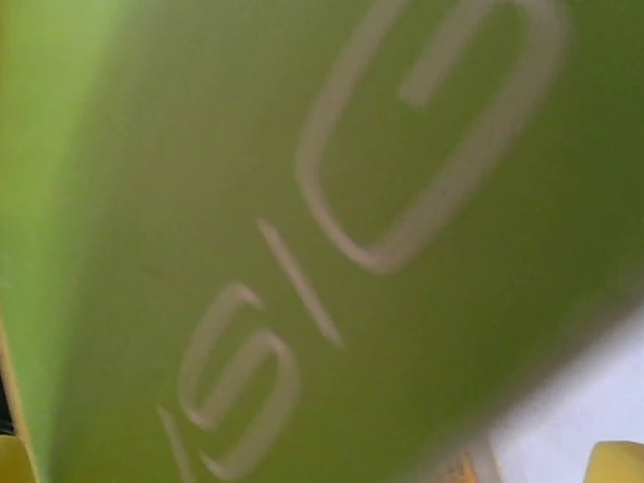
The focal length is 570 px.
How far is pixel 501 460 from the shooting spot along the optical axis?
1.251 feet

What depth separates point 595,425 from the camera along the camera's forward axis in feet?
0.980

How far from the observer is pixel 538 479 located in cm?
34.6

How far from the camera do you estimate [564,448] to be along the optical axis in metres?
0.322
